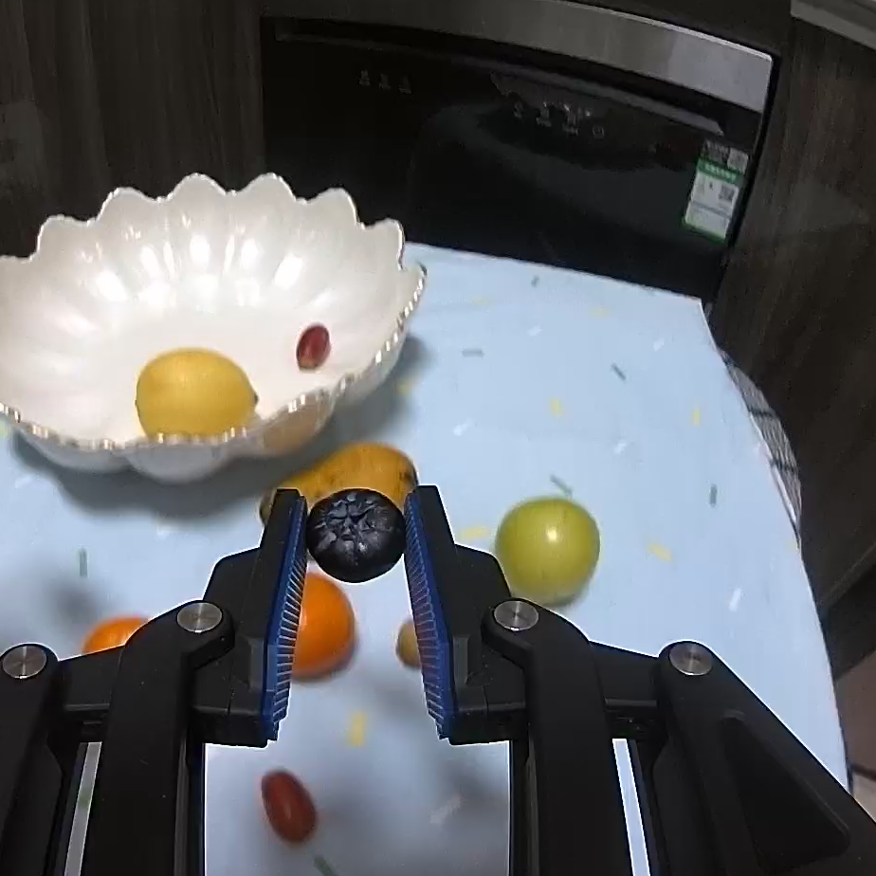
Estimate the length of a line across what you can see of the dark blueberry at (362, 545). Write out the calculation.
True size ≈ 1.9 cm
Endpoints: (336, 493), (377, 575)
Size in the image = √((377 − 336)² + (575 − 493)²) = 92 px
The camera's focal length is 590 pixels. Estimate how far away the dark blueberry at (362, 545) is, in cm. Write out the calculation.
Depth = focal length × true size / size in the image = 590 × 1.9 / 92 = 12.2 cm
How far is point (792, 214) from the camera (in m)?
0.382
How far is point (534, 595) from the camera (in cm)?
22.5
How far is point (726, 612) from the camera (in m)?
0.221
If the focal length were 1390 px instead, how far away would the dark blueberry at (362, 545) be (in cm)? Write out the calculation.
Depth = focal length × true size / size in the image = 1390 × 1.9 / 92 = 28.7 cm
